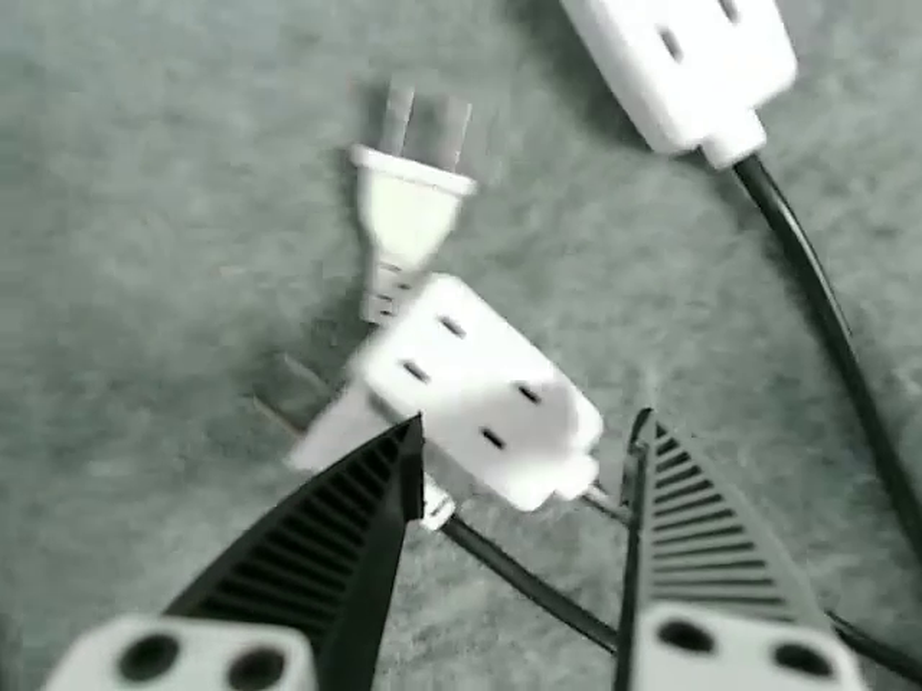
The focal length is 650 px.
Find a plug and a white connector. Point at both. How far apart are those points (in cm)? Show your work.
Plug: pixel (504, 413), depth ≈ 14.0 cm
White connector: pixel (411, 197), depth ≈ 14.0 cm
Gap in the image plane ≈ 5.1 cm
Depth gap = 14.0 - 14.0 = 0.0 cm
Distance = sqrt(gap in the image plane^2 + depth gap^2) = sqrt(5.1^2 + 0.0^2) = 5.1 cm
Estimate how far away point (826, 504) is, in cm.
15.5
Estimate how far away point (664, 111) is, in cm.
12.3
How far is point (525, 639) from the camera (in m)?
0.167
